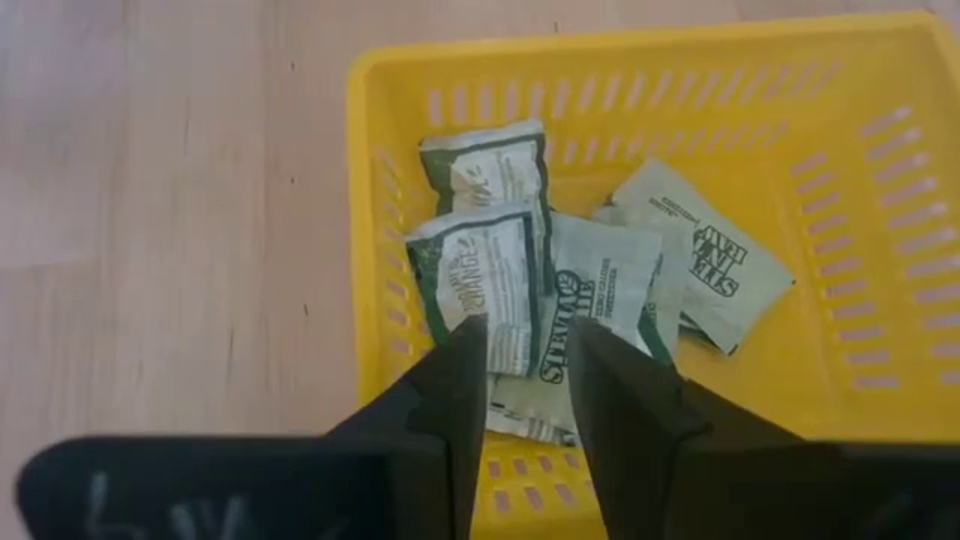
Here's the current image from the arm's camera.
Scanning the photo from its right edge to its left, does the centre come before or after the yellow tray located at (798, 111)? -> After
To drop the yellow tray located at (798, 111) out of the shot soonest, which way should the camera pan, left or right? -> Left
